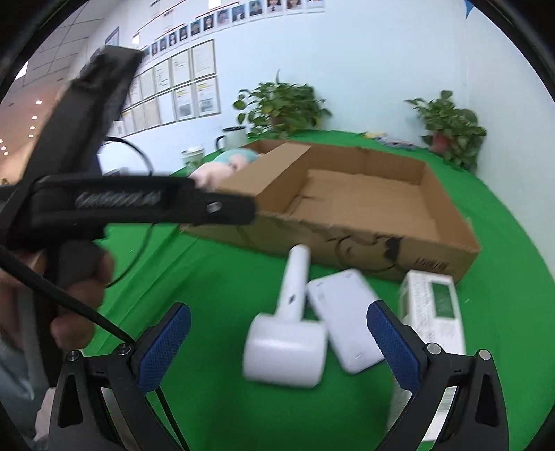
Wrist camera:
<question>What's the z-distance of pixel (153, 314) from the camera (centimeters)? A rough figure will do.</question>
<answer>22</answer>
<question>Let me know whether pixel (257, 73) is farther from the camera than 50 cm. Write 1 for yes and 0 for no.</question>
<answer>1</answer>
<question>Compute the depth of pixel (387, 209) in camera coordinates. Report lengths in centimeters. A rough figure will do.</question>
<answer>37</answer>
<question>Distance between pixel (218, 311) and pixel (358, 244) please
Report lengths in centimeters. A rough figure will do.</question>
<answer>17</answer>
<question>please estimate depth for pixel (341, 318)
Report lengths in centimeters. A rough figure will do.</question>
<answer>18</answer>
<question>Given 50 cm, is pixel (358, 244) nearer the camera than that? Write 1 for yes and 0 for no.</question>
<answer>1</answer>
